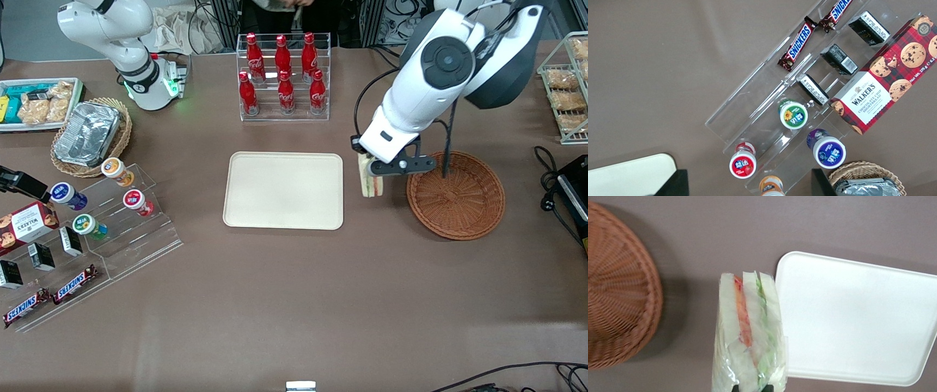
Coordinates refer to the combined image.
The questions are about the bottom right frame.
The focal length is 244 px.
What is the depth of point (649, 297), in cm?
43.0
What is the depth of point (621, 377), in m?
0.512
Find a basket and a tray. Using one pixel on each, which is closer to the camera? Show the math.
Basket: pixel (614, 288), depth ~ 43.6 cm
Tray: pixel (862, 319), depth ~ 52.1 cm
Depths: 43.6 < 52.1
Closer to the camera: basket
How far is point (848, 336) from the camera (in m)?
0.530
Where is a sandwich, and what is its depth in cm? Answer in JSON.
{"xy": [747, 338], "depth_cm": 15.7}
